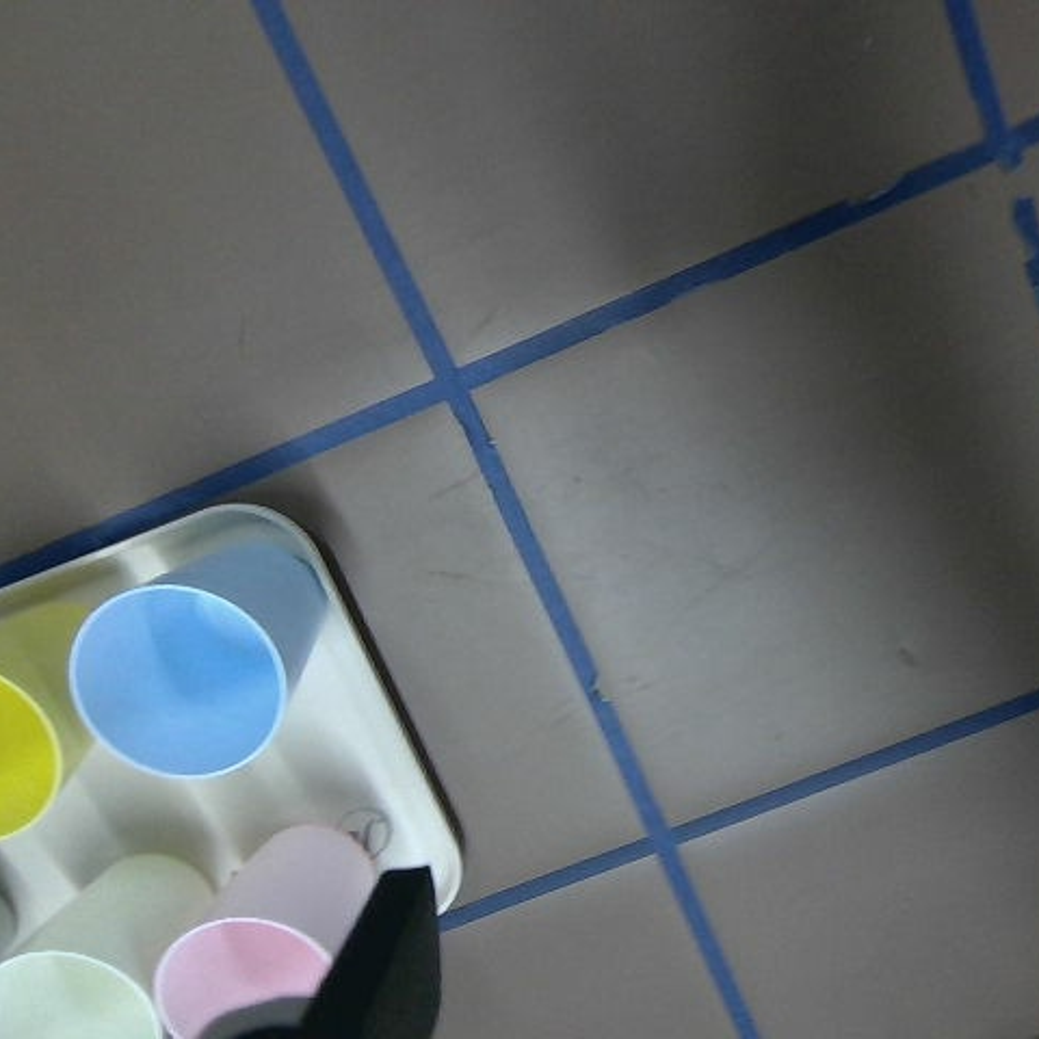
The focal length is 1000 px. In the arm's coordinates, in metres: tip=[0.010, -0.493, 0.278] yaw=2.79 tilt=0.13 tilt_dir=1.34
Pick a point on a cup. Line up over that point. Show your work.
Cup: at (189, 661)
Going straight down, the gripper lands at: (681, 496)
Gap right in the picture ≈ -0.201 m
Gap up in the picture ≈ -0.054 m
Picture right, in the arm's axes = (cos(yaw), sin(yaw)) = (cos(2.79), sin(2.79)) = (-0.939, 0.344)
Picture up, in the arm's axes = (-sin(yaw), cos(yaw)) = (-0.344, -0.939)
Move = gap right × picture right + gap up × picture up = -0.201 × (-0.939, 0.344) + (-0.054) × (-0.344, -0.939) = (0.207, -0.018) m
Target = tip + move = (0.010, -0.493) + (0.207, -0.018) = (0.217, -0.511) m
Length of the move = √(0.207² + (-0.018)²) = 0.208 m
Already lined up (within 0.02 m)? 0.208 ≥ 0.02, so no
